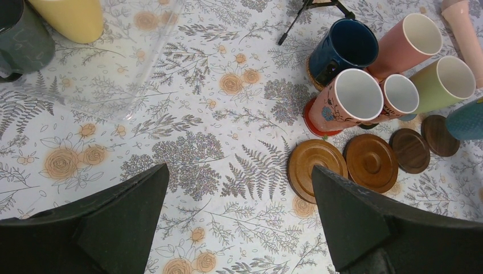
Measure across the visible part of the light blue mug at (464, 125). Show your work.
True size ≈ 6.2 cm
Opposite edges: (464, 105), (464, 140)
Size in the image = 140 − 105 = 35 px
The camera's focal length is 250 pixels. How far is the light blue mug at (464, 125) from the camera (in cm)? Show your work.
Depth = focal length × true size ÷ size in the image = 250 × 6.2 ÷ 35 = 44.3 cm
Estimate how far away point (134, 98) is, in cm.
38.3
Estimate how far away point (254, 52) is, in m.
0.46
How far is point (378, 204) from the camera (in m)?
0.09
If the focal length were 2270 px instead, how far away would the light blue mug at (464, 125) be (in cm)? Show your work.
Depth = focal length × true size ÷ size in the image = 2270 × 6.2 ÷ 35 = 402.1 cm
